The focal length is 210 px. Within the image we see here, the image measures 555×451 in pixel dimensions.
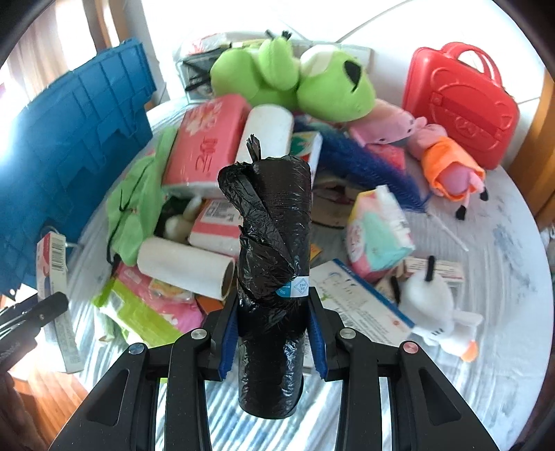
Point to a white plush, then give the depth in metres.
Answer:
(433, 298), 0.161 metres

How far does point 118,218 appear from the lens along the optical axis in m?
0.26

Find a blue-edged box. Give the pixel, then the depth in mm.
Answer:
(360, 301), 183 mm

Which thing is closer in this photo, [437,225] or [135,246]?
[135,246]

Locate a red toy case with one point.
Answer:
(461, 107)

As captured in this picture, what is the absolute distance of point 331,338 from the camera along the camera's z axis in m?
0.08

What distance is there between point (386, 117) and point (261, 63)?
0.18 metres

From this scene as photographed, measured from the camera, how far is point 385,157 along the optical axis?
10.41 inches

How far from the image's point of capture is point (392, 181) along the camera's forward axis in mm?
219

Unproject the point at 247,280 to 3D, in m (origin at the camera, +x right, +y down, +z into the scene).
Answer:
(-0.013, 0.021, 0.103)

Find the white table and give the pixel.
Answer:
[502,277]

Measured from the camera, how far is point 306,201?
109 mm

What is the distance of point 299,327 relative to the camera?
0.10 m

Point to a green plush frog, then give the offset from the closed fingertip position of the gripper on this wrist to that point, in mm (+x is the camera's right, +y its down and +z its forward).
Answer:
(295, 80), offset (23, -208, 57)

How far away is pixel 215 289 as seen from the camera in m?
0.19

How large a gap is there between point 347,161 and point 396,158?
0.11 m

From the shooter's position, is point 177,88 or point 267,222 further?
point 177,88

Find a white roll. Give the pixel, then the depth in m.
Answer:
(183, 267), 0.196 m

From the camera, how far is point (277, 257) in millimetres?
100

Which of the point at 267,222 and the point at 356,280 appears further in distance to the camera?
the point at 356,280

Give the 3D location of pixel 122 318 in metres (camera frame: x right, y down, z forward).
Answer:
(-0.170, 0.092, 0.185)

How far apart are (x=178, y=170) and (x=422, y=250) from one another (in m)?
0.33

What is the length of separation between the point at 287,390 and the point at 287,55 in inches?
11.09
